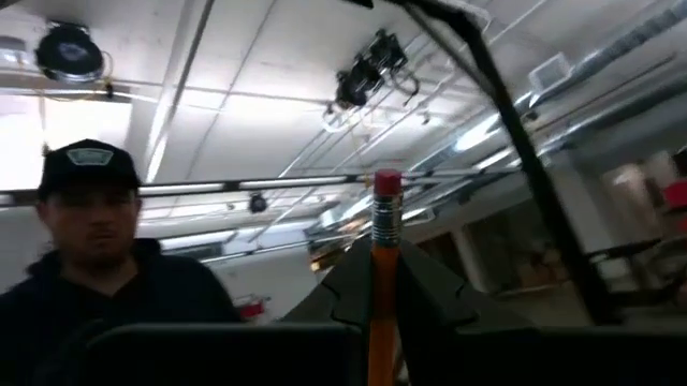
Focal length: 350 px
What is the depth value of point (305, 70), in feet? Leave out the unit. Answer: 9.3
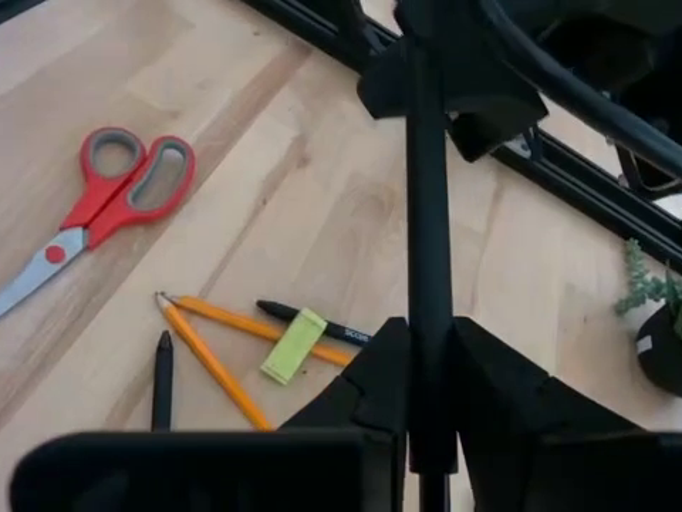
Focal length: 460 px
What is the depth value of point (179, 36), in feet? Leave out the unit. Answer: 1.4
